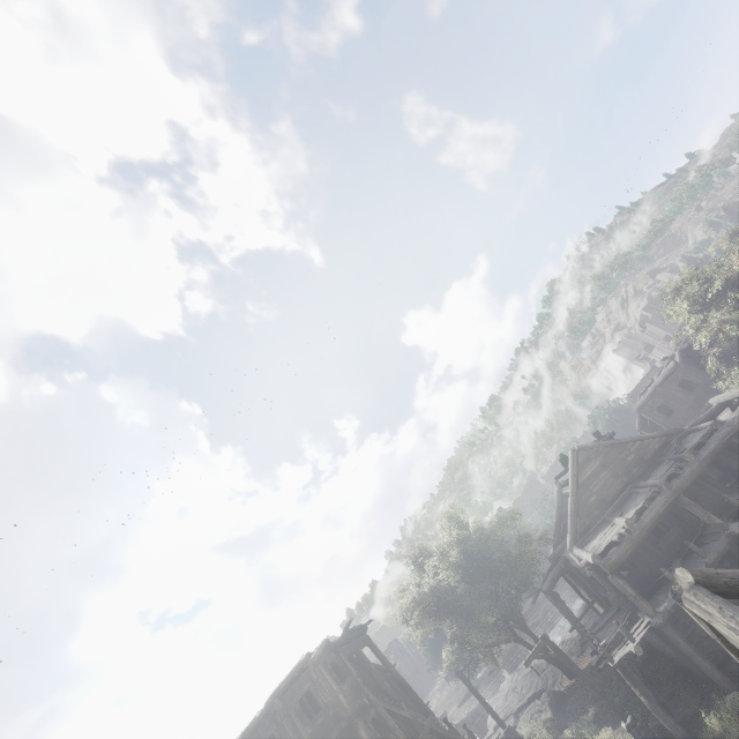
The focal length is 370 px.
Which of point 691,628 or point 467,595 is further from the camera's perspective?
point 467,595

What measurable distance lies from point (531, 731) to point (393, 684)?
343 inches

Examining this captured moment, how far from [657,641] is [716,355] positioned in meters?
17.0

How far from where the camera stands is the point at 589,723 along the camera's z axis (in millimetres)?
18172

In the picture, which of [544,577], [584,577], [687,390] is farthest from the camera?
[687,390]

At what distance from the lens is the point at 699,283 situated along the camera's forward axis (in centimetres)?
2372

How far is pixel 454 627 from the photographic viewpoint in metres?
29.4

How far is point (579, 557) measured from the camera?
57.5ft

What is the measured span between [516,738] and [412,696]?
22.8ft

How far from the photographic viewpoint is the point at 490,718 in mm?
33219

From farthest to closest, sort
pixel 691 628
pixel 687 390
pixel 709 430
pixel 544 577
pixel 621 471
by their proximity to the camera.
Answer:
pixel 687 390 > pixel 544 577 > pixel 621 471 > pixel 709 430 > pixel 691 628

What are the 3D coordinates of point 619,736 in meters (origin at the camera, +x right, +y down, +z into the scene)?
(10.85, 15.91, 16.03)

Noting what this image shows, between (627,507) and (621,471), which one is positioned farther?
(621,471)

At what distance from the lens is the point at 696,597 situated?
6008 millimetres

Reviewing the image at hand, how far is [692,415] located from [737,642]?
84.5 ft

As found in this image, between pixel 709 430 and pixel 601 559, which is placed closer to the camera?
pixel 601 559

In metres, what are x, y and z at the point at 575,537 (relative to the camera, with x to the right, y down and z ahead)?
(10.40, 8.48, 18.64)

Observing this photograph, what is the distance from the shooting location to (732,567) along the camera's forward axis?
15883mm

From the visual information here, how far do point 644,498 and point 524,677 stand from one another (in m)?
24.4

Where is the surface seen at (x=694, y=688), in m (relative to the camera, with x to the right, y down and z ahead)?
(12.82, 12.60, 14.58)

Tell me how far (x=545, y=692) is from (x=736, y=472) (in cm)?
2082

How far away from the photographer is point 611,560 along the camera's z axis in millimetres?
15805

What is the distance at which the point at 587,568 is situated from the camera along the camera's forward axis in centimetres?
1761
